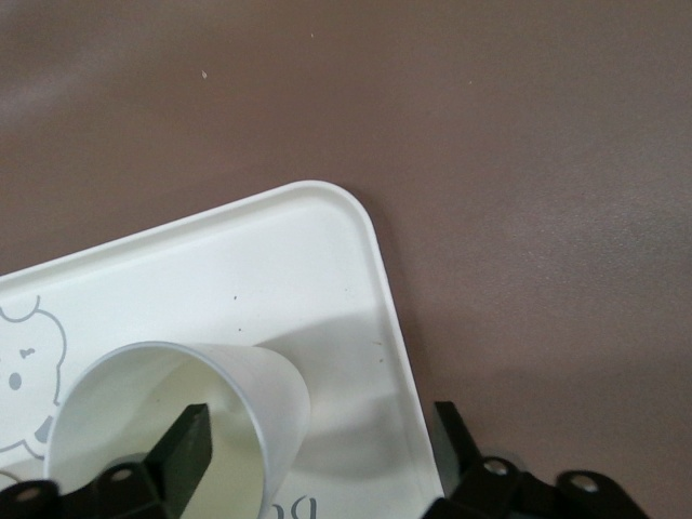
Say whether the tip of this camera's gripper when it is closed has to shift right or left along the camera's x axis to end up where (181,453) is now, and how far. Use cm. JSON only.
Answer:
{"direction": "left", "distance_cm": 4.0}

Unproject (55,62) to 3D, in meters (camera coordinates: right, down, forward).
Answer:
(-0.180, -0.122, 0.254)

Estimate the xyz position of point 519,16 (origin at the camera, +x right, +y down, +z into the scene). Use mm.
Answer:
(85, -122, 206)

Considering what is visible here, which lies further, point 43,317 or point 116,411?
point 43,317

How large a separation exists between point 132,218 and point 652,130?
26.9cm

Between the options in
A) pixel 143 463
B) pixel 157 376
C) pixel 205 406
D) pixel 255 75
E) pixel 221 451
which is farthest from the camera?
pixel 255 75

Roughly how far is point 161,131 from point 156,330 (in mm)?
112

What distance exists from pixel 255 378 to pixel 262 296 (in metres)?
0.07

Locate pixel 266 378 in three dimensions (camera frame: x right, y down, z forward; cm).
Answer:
(-3.2, 4.6, 16.2)

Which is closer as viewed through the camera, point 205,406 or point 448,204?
point 205,406

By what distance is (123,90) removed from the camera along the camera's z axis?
9.61 inches

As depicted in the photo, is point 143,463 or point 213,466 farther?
point 213,466

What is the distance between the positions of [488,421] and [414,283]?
72 millimetres

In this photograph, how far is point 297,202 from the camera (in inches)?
8.41

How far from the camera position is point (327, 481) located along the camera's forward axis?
20.1 cm

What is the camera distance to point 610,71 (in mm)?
196

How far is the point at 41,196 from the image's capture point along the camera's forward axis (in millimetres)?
248

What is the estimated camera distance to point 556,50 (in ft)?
0.66

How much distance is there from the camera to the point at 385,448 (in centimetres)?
19.7

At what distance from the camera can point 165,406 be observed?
18.5 centimetres

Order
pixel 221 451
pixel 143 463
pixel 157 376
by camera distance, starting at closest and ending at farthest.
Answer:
pixel 143 463, pixel 157 376, pixel 221 451

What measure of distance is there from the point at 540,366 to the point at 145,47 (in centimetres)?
27.6

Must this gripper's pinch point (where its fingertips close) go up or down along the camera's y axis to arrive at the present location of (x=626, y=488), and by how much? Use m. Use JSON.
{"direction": "down", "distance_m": 0.039}

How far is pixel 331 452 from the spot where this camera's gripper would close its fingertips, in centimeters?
5.0

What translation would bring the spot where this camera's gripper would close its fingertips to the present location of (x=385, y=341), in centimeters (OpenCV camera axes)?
(2.8, -2.1, 3.7)

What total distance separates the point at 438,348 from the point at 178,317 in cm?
13.6

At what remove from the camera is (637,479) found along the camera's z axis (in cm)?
17.9
